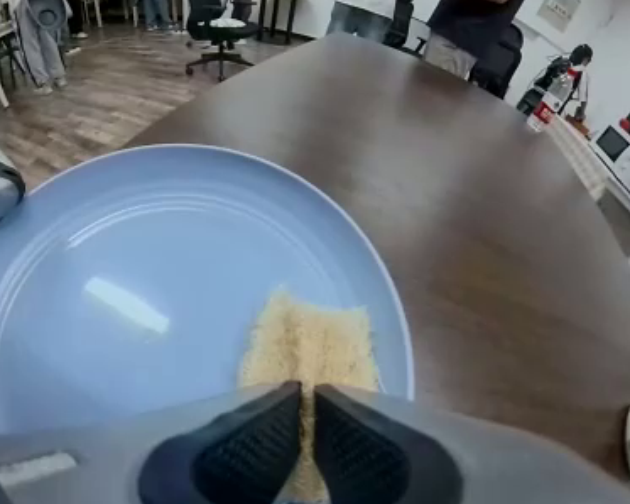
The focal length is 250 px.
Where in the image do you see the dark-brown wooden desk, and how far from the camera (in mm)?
[483,203], 264 mm

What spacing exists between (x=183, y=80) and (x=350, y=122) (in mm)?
2398

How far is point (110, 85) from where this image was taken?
1.669 meters

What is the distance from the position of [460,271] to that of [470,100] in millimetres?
614

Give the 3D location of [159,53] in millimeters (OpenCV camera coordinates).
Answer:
(-1752, -2299, 2221)

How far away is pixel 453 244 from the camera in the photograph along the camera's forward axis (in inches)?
8.29

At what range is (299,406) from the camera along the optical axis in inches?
4.24

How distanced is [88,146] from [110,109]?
0.508m

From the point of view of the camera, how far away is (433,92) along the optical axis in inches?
19.42

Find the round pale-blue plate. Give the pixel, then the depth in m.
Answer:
(95, 288), 0.121 m

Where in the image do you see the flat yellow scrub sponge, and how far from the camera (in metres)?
(306,335), 0.133 metres

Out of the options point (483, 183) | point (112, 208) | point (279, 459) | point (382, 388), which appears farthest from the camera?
point (483, 183)

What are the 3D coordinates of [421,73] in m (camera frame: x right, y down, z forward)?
(0.290, -0.481, 0.589)

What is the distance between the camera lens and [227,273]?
5.75 inches

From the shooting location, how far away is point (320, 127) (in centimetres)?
27.5

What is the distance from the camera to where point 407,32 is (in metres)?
2.587

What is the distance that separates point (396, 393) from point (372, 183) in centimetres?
18.2

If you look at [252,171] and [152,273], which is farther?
[252,171]

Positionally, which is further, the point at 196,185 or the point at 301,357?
the point at 196,185

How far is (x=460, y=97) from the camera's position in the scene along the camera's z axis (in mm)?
544
